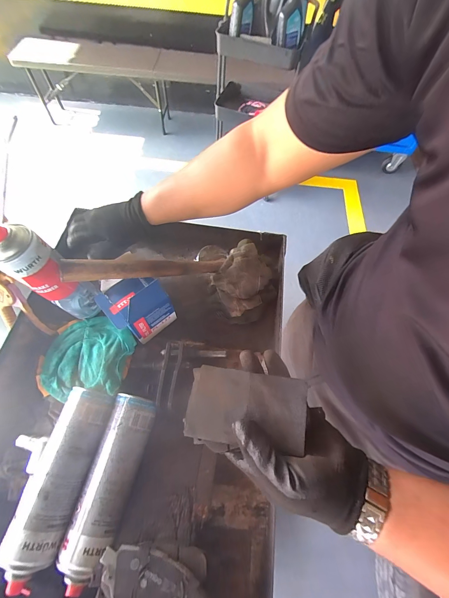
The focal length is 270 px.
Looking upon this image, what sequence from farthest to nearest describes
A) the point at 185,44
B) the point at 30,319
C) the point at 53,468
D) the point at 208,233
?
the point at 185,44 > the point at 208,233 > the point at 30,319 > the point at 53,468

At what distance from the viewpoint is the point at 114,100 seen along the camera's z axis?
2.008 m

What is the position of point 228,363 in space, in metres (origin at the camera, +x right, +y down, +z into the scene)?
(0.007, 0.115, 0.472)

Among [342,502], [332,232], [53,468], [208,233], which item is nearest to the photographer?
[342,502]

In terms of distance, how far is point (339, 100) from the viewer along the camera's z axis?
22.2 cm

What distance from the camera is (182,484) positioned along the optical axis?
356mm

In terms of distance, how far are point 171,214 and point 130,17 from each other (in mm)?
2066

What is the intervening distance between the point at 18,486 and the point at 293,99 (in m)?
0.581

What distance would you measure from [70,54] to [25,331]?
2.062 metres

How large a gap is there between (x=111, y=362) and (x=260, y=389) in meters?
0.275

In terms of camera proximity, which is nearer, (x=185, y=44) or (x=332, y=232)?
(x=332, y=232)

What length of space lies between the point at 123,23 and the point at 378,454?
2508 millimetres

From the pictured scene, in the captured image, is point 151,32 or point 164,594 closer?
point 164,594

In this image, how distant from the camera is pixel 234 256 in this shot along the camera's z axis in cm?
51.6

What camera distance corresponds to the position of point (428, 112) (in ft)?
0.580

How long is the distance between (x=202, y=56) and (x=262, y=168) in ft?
6.159

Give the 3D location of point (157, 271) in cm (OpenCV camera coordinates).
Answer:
(-11.3, -4.6, 45.1)

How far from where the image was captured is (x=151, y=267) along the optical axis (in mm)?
443

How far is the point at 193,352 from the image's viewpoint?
462 millimetres

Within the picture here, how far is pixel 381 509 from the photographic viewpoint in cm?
22.8

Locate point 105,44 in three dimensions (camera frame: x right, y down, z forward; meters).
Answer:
(-0.767, -1.639, 1.716)

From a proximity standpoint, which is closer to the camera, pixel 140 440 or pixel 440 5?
pixel 440 5

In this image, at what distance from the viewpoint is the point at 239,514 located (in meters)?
0.379
